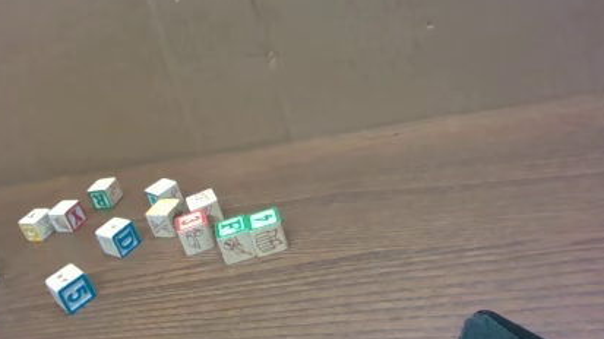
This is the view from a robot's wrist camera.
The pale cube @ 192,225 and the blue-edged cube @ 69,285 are 127 millimetres apart.
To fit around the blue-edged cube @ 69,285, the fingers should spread 32 millimetres.
